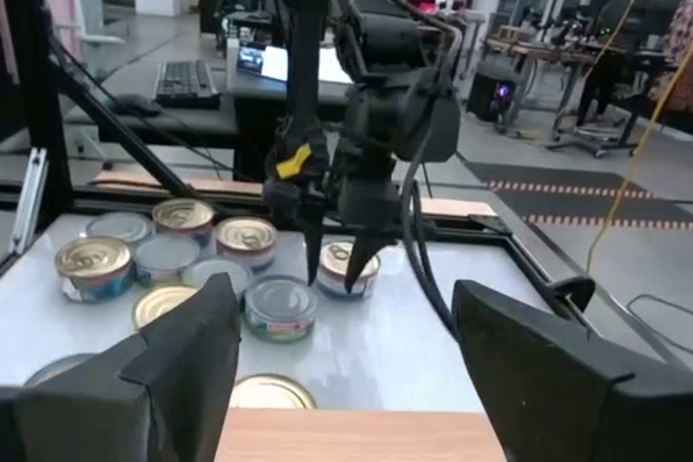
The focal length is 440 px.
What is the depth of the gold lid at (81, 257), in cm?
50.6
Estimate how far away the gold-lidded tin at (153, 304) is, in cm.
46.9
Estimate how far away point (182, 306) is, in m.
0.090
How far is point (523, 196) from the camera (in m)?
3.392
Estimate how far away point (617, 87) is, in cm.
472.9
